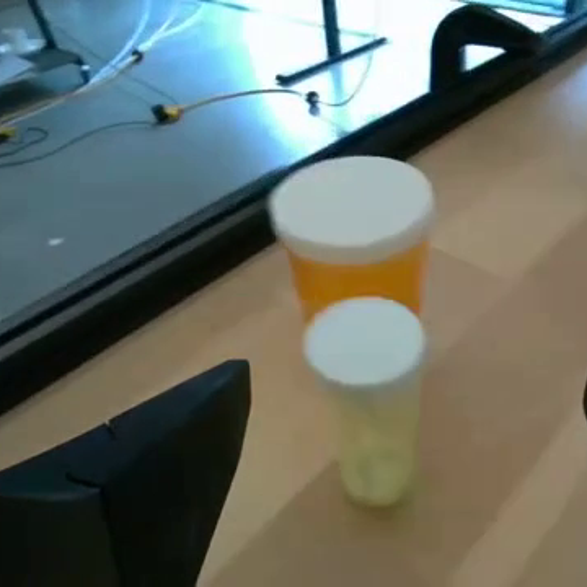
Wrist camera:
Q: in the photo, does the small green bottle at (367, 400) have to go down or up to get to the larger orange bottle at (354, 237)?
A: up
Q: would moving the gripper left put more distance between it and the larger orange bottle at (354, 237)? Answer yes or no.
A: no
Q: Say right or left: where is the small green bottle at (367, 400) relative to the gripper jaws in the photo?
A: left
